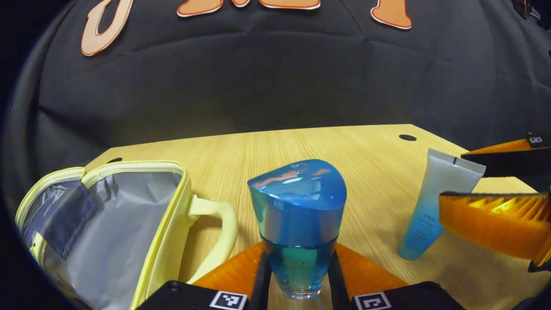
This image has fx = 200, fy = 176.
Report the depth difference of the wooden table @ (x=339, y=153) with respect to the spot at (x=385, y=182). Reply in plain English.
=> The wooden table @ (x=339, y=153) is 0.126 m farther back.
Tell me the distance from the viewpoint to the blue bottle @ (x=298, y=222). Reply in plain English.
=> Depth: 0.085 m.
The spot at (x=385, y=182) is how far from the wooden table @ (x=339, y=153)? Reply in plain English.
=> Somewhere around 0.148 m.
